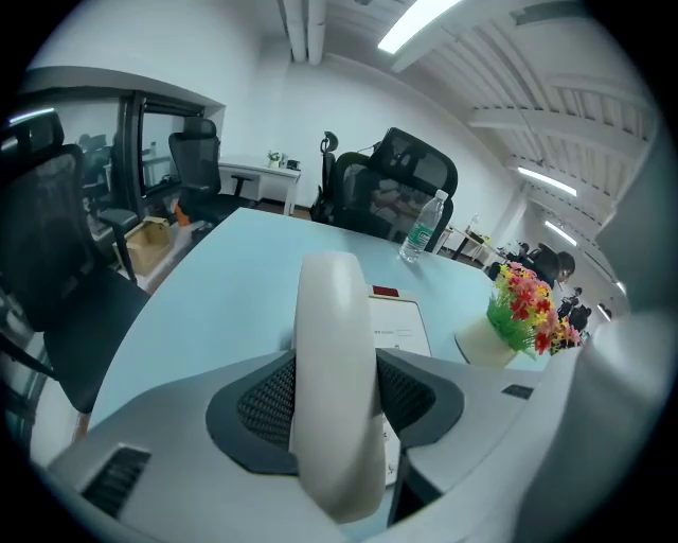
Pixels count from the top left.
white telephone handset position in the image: (334,362)
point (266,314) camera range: 18.6 cm
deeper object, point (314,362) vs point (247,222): Point (247,222)
